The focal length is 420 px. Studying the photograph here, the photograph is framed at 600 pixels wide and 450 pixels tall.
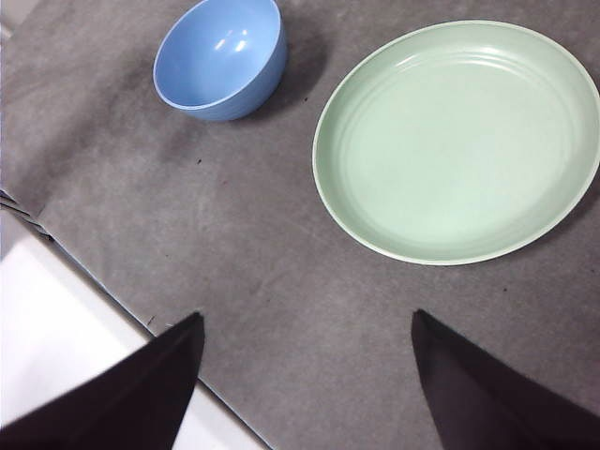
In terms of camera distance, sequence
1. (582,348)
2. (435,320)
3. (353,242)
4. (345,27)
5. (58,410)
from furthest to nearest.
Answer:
1. (345,27)
2. (353,242)
3. (582,348)
4. (435,320)
5. (58,410)

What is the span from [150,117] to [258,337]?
286mm

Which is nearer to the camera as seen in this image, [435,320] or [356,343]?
[435,320]

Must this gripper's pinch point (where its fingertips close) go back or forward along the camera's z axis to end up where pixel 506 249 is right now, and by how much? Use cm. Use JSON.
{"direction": "forward", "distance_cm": 14.4}

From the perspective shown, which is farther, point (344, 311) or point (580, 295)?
point (344, 311)

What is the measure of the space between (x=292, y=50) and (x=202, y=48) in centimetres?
9.8

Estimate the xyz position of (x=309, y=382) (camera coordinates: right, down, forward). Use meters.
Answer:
(0.002, 0.115, 0.306)

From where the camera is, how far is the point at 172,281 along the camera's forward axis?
1.254ft

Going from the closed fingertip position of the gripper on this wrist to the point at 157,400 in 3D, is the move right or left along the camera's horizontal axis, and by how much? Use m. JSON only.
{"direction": "left", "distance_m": 0.034}

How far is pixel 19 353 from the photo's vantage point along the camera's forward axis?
41.3 centimetres

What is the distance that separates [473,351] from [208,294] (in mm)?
297

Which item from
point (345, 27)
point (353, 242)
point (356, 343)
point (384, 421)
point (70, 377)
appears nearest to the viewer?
point (384, 421)

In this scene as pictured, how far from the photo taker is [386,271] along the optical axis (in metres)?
0.315

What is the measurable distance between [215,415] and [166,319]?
9.5cm

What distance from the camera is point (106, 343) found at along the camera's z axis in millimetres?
379

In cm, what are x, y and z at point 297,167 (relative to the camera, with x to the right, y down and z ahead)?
(-0.9, -5.0, 37.7)

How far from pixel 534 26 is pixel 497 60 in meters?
0.040

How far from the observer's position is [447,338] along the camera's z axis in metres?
0.101

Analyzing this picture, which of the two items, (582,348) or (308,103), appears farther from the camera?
(308,103)

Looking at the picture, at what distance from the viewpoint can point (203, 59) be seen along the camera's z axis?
1.478ft

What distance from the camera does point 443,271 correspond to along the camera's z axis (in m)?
0.300

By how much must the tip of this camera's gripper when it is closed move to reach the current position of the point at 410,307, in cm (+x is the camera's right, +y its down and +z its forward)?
(7.2, 2.9, 17.7)

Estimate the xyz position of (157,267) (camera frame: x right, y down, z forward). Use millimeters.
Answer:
(-140, 41, 395)

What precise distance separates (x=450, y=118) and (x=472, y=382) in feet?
0.950

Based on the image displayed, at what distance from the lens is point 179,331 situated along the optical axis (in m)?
0.107

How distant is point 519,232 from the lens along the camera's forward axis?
0.913ft

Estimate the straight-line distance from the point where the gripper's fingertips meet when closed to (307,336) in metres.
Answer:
0.204
